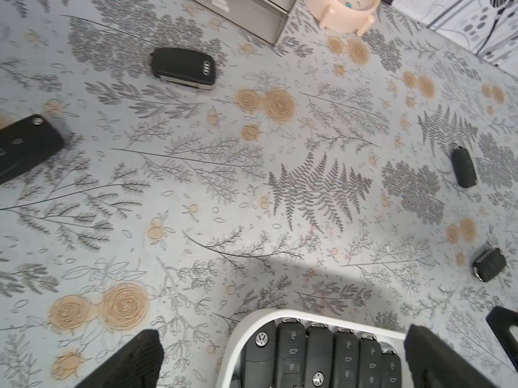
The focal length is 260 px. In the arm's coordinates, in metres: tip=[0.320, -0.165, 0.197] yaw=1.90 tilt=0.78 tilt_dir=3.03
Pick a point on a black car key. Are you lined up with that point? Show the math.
Black car key: at (319, 344)
Going straight down, the gripper lands at: (209, 285)
Gap right in the picture: about 0.117 m
Gap up in the picture: about -0.061 m
Picture right, in the arm's axes = (cos(yaw), sin(yaw)) = (cos(1.90), sin(1.90)) = (-0.323, 0.946)
Picture up, in the arm's axes = (-sin(yaw), cos(yaw)) = (-0.946, -0.323)
Move = gap right * picture right + gap up * picture up = 0.117 * (-0.323, 0.946) + (-0.061) * (-0.946, -0.323) = (0.020, 0.130) m
New position = tip + move = (0.320, -0.165) + (0.020, 0.130) = (0.340, -0.035) m
Length of the move = sqrt(0.020^2 + 0.130^2) = 0.132 m
Lined up (within 0.02 m)? 0.132 >= 0.02, so no
